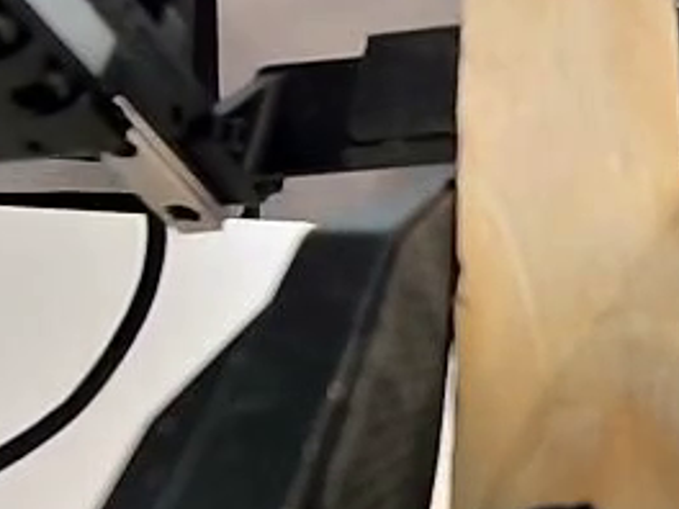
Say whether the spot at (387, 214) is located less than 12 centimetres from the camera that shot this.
Yep
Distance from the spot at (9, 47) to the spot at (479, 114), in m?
0.057 metres
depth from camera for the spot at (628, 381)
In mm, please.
82 millimetres
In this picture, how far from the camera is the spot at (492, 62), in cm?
9.4 centimetres
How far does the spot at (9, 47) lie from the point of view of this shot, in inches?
4.2 inches
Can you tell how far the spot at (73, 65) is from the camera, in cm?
11.4 centimetres
